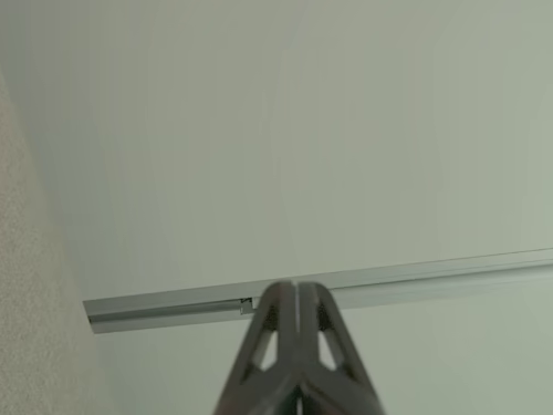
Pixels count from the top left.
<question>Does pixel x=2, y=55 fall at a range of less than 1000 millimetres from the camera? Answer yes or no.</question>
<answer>Yes.</answer>
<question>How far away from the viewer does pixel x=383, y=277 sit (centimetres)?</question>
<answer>80.8 centimetres or so.</answer>
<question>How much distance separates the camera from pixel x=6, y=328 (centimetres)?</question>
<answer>Approximately 31.5 centimetres.</answer>
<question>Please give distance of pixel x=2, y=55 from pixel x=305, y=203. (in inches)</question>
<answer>My estimate is 15.9 inches.</answer>
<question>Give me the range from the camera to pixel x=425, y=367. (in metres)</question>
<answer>The camera is 0.881 metres from pixel x=425, y=367.</answer>
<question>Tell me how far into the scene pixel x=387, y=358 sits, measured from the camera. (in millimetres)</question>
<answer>Close to 866 millimetres.</answer>
